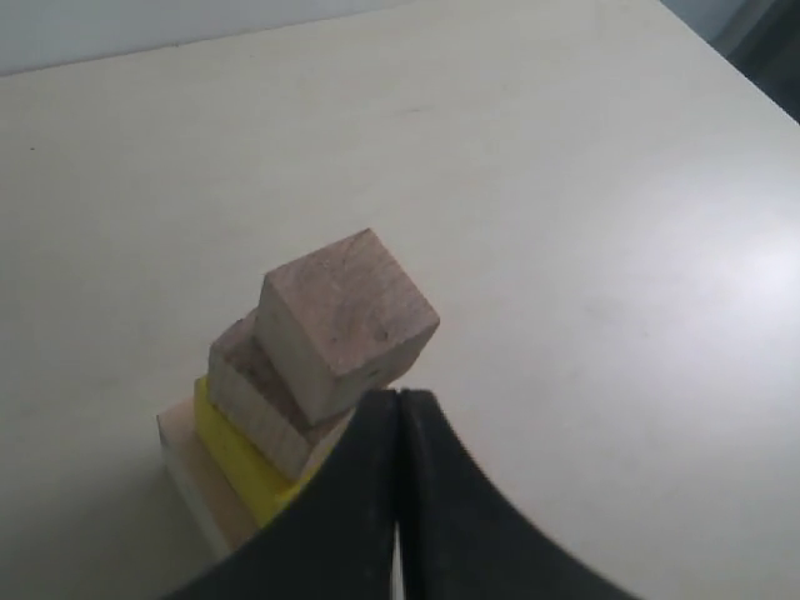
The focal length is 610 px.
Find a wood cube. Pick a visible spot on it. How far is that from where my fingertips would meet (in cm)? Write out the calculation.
Where the fingertips would meet: at (406, 436), depth ≈ 12.0 cm
Wood cube: at (345, 321), depth ≈ 17.6 cm
Ahead = object depth − fingertip depth = 17.6 − 12.0 = 5.6 cm
Right of the fingertips ≈ -1.7 cm
Down from the fingertips ≈ -1.8 cm
Straight-line distance = √(ahead² + right² + down²) = √(5.6² + (-1.7)² + (-1.8)²) = 6.1 cm
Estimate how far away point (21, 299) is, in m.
0.390
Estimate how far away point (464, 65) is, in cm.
64.6
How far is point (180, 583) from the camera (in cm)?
32.9
